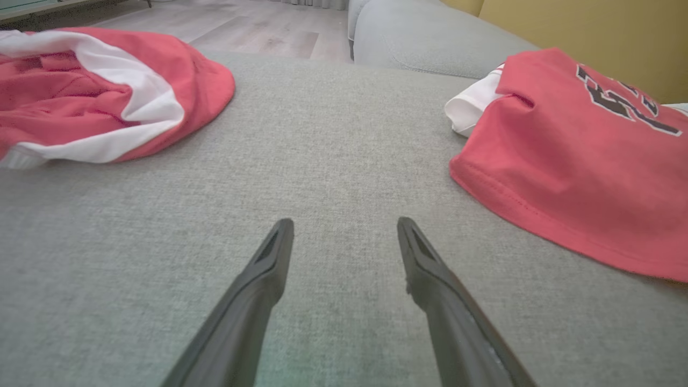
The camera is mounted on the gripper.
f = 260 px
Prompt: Depth of the surface at [355, 38] from the viewer? Use centimeters. Return JSON.
Response: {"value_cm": 129.8}

Prompt: The surface at [246, 327] nearer to the lens than the surface at [329, 78]? Return JSON.
Response: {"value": true}

Prompt: Depth of the surface at [269, 253] from the viewer? Use centimeters. Return JSON.
Response: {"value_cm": 8.6}

Prompt: How far does the surface at [337, 323] lie from the point of view of this shot? Use centimeters. Return JSON.
Response: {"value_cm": 11.1}

Prompt: How much more distant from the viewpoint is the surface at [364, 13] than the surface at [387, 100]? Use centimeters. Return JSON.
Response: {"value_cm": 93.3}

Prompt: The surface at [269, 253] from the surface at [355, 38], distance? Use centimeters. Return JSON.
Response: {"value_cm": 148.3}

